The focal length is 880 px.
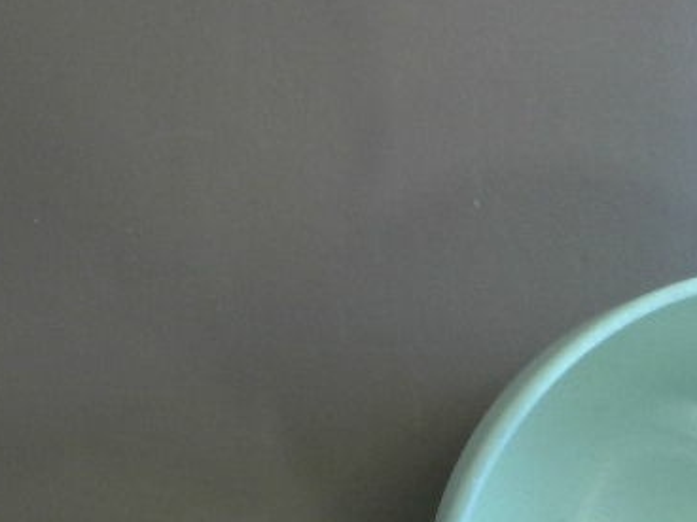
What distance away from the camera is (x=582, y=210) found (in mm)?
215

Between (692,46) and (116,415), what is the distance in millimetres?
167

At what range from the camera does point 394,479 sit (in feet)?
0.70

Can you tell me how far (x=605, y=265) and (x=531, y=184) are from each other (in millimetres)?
28

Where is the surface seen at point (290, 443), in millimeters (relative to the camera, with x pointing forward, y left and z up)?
(211, 13, -43)

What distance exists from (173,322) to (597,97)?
0.383 feet

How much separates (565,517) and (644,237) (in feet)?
0.23

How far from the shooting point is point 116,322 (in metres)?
0.21

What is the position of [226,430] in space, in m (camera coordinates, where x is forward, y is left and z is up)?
(0.209, 0.028, -0.039)

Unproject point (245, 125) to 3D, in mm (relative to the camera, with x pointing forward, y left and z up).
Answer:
(208, 24, 32)

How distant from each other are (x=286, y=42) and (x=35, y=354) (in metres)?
0.09

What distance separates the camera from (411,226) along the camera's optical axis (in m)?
0.21

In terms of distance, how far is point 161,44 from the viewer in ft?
0.68

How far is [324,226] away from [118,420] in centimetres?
6.5

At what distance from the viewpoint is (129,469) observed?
0.681 feet

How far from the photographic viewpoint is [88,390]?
8.13 inches

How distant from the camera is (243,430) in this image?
210 mm

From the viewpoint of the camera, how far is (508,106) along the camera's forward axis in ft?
0.70
